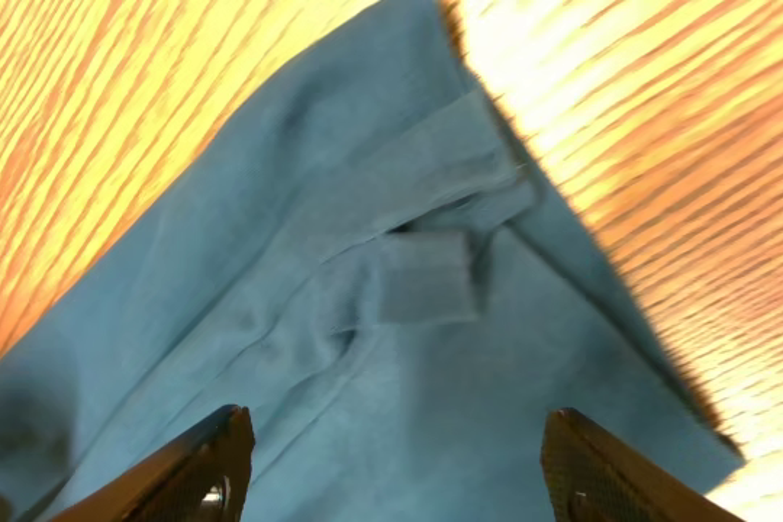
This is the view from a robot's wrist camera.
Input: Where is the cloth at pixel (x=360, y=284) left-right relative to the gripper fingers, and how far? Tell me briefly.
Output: Approximately 14 mm to the left.
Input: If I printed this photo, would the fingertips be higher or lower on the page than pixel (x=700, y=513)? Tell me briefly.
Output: In the photo, the fingertips appear higher than pixel (x=700, y=513).
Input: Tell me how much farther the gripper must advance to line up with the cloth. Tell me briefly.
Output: Still 81 mm.
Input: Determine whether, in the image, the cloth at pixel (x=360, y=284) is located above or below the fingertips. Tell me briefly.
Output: In the image, the cloth at pixel (x=360, y=284) is above the fingertips.
